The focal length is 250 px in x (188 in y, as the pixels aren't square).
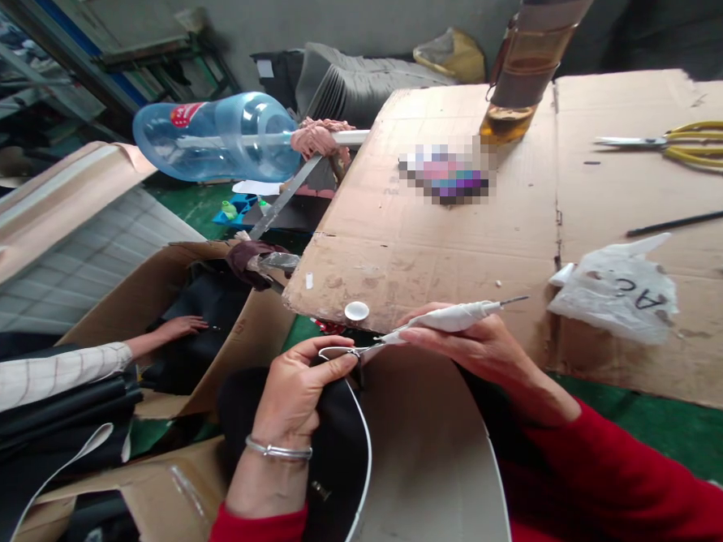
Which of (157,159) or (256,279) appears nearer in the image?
(256,279)

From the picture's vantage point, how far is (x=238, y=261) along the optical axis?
1.369 ft

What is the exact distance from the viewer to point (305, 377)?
24.8 centimetres

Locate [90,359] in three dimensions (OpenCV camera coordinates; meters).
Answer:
(-0.564, 0.243, 0.500)

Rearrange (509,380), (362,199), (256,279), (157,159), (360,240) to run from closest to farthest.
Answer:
(509,380), (360,240), (362,199), (256,279), (157,159)

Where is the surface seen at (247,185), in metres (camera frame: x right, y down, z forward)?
(-0.681, -0.670, 1.457)

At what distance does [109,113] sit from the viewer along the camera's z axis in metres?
1.715

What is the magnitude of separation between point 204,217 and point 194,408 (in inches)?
55.99

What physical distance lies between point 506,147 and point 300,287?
46.3cm

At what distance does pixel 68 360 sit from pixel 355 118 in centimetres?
108.2

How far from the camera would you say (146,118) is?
1.991ft

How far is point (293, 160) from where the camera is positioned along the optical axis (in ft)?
2.260

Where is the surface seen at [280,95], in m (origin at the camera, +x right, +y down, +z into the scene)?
(-0.443, -1.271, 1.336)

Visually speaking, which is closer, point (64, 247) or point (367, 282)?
point (367, 282)

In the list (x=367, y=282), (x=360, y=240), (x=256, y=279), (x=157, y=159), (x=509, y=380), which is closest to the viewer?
(x=509, y=380)

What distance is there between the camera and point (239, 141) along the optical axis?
1.790ft

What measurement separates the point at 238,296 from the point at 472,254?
37.29 inches

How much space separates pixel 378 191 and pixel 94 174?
116.5 centimetres

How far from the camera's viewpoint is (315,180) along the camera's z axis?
1.049 metres

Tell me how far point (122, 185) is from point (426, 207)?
40.78 inches

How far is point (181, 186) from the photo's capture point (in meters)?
1.784

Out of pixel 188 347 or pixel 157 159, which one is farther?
pixel 188 347

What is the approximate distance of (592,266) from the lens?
0.883 ft
